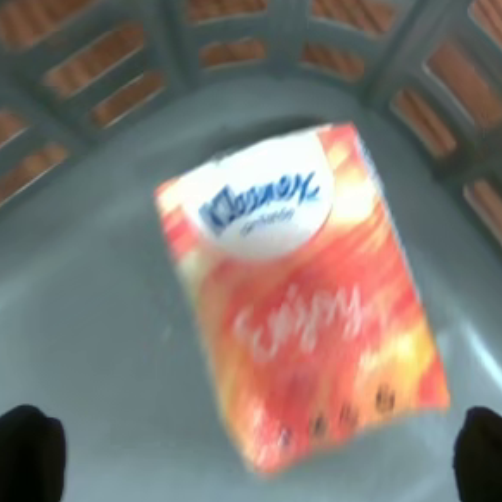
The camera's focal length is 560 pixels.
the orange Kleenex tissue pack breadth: 5.3 cm.
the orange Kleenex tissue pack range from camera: 13.4 cm.
